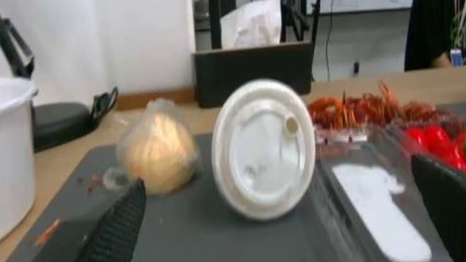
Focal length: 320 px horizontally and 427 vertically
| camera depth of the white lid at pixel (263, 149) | 259 mm |
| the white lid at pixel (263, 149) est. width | 86 mm |
